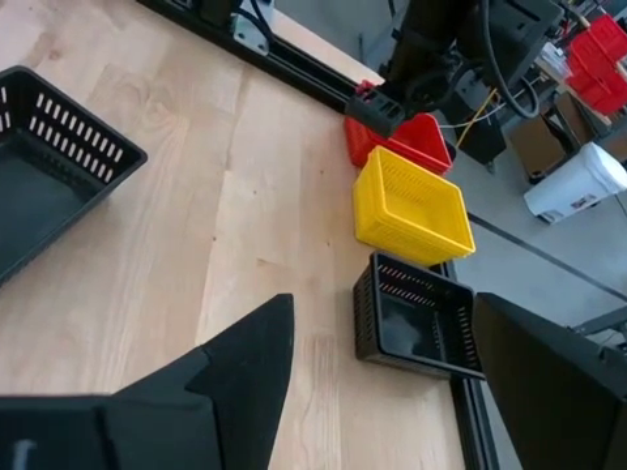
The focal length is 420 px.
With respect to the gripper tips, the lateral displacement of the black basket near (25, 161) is 10 inches left.
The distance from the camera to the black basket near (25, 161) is 13 inches.
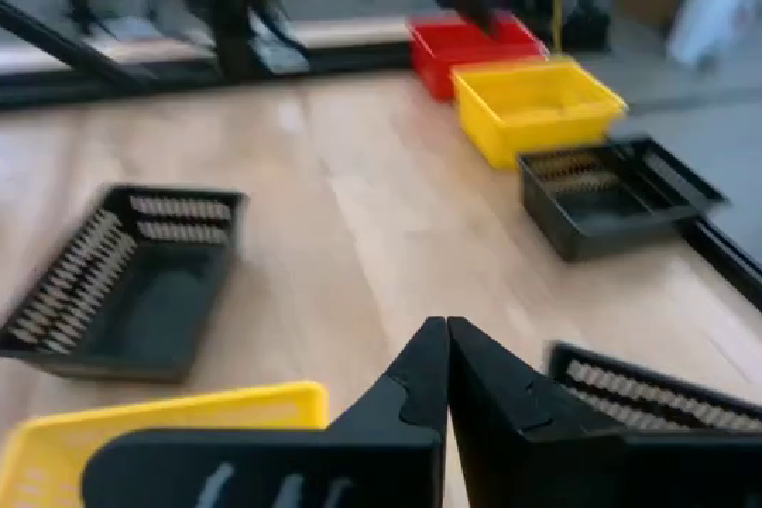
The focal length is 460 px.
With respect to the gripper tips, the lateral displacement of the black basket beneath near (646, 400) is 5 inches right.
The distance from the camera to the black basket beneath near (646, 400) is 11 inches.
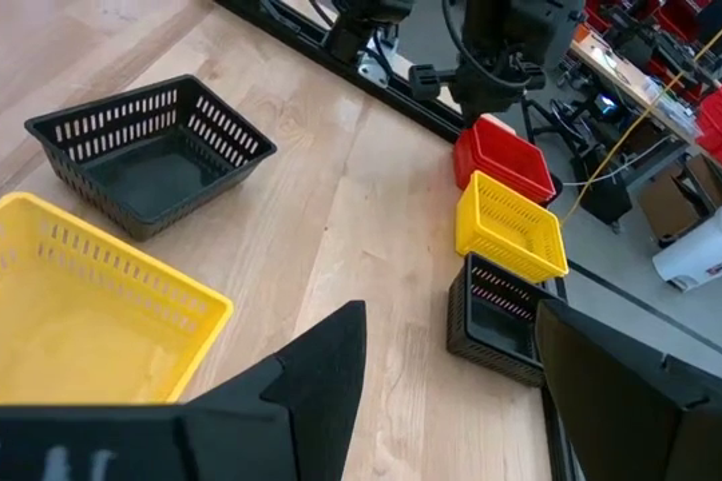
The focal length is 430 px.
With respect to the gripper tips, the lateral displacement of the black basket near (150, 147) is 10 inches left.
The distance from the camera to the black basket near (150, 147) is 16 inches.
